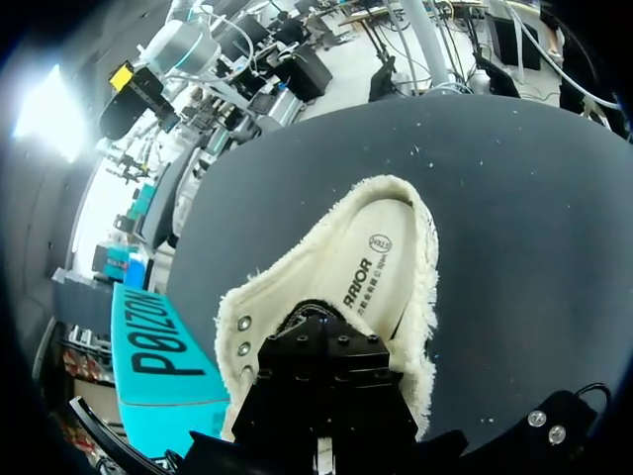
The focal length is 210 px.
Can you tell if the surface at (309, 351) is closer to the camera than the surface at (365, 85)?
Yes.
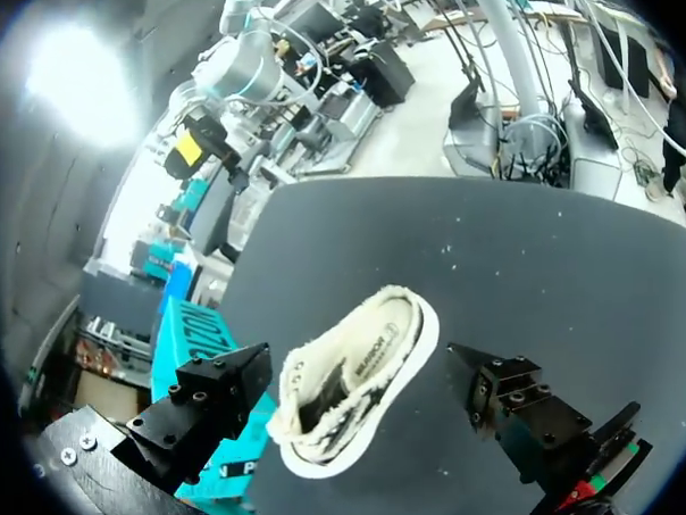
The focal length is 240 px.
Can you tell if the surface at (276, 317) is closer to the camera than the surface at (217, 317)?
Yes.
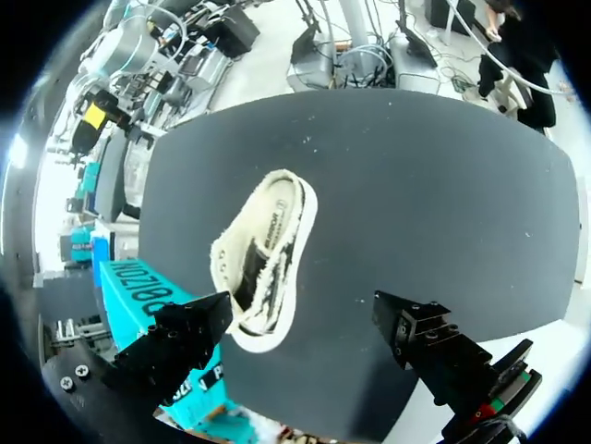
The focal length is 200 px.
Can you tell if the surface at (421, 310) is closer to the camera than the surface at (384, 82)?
Yes.
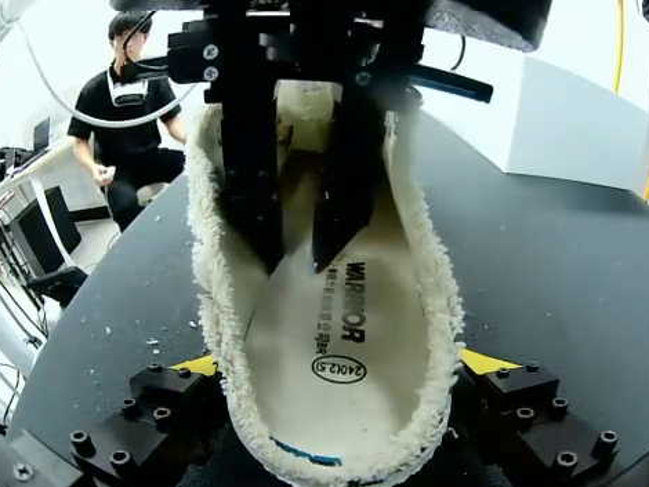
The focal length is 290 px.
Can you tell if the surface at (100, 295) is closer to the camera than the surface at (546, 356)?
No.
